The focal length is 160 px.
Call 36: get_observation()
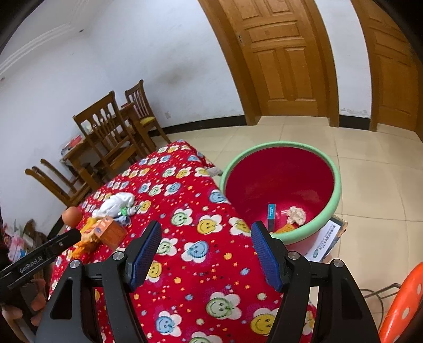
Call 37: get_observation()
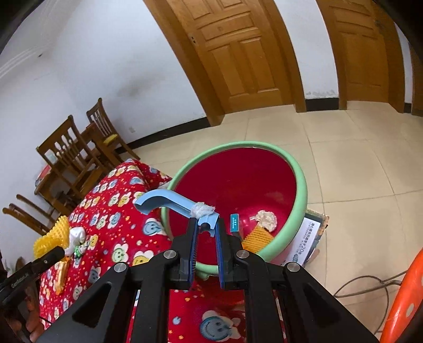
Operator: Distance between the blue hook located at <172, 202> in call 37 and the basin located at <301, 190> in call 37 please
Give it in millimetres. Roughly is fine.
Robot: 152 millimeters.
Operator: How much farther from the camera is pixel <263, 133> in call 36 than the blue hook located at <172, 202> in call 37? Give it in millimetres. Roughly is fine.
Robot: 1304 millimeters.
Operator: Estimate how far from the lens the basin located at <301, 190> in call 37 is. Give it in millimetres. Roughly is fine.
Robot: 178 millimeters.
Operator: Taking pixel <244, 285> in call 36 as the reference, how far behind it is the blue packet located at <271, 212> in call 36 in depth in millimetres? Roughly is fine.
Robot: 270 millimeters.
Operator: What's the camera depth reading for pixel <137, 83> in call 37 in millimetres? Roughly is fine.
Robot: 1430 millimeters.
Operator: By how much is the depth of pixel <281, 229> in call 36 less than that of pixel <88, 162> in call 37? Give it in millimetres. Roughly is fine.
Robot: 702 millimeters.
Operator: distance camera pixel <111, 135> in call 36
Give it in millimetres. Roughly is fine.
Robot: 1152 millimeters.
